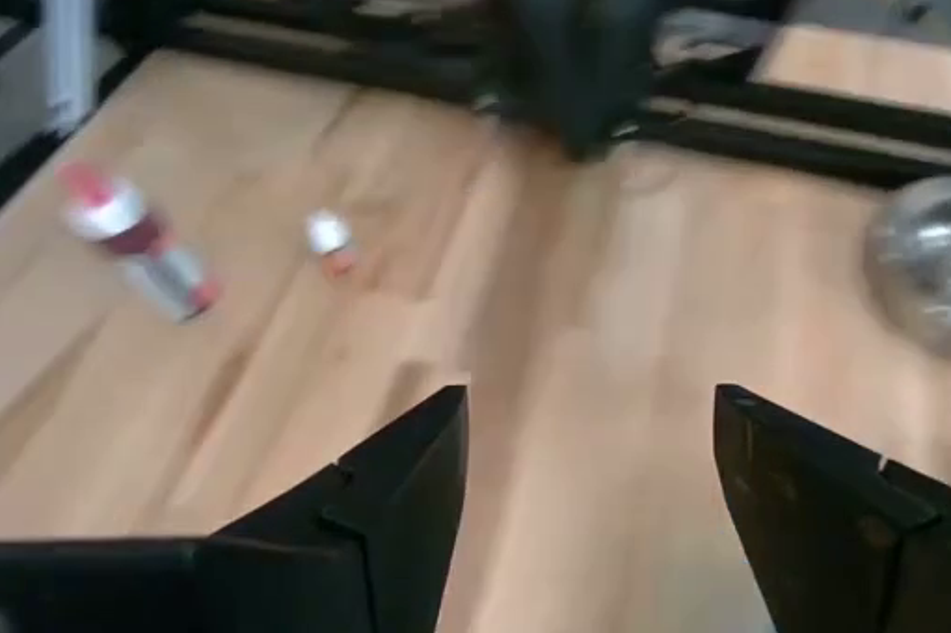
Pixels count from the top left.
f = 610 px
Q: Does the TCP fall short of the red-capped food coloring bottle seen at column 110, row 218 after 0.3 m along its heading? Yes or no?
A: no
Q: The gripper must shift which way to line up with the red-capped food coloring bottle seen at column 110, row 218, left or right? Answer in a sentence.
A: Compared with the jaws, the red-capped food coloring bottle seen at column 110, row 218 is off to the left.
